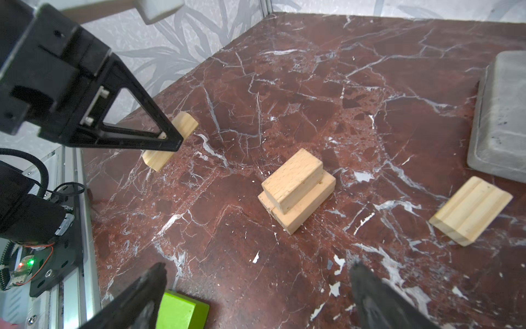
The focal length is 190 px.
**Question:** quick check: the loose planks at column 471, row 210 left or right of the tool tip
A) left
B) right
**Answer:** B)

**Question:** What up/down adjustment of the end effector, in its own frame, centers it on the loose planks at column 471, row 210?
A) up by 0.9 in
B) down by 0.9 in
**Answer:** B)

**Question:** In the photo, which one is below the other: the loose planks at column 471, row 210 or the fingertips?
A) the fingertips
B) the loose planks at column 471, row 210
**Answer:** A)

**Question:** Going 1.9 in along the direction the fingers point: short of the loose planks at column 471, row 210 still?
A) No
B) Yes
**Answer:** B)

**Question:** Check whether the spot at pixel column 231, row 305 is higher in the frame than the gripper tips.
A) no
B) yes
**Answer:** A)

